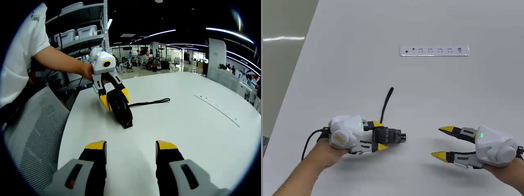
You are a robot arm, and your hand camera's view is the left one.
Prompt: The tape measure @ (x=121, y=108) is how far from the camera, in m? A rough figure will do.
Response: Around 0.22 m

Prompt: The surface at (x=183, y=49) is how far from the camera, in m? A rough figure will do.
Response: Around 4.67 m

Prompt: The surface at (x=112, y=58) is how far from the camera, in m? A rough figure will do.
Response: Around 0.24 m

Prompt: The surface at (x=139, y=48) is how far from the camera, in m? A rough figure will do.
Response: Around 5.15 m

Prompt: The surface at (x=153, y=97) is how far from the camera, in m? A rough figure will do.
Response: Around 0.37 m

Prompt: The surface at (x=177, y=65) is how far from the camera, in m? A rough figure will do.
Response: Around 4.68 m

